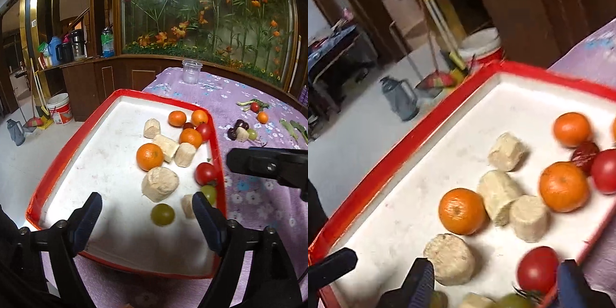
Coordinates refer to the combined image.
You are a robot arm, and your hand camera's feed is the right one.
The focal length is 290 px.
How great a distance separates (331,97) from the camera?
3.36 metres

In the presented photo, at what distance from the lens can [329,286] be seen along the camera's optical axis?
229mm

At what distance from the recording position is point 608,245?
0.17m

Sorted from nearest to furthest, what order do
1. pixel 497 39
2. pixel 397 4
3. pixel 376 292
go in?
pixel 376 292, pixel 497 39, pixel 397 4

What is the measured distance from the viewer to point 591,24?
1291 millimetres

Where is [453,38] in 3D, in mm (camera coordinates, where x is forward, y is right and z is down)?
(2033, -79, -854)

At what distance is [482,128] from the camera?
0.30 meters

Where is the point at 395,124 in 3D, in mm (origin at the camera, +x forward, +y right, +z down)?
(2291, -528, -242)

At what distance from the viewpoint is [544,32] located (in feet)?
4.63

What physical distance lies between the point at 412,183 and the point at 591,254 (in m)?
0.19

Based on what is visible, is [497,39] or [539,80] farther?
[497,39]

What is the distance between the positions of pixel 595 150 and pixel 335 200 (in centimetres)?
204.9

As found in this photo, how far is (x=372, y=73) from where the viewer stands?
3.80 m

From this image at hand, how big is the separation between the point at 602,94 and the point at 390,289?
254 mm

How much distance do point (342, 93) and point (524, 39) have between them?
2956 mm

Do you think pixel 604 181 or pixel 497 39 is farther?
pixel 497 39

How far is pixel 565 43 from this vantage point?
1.41 metres
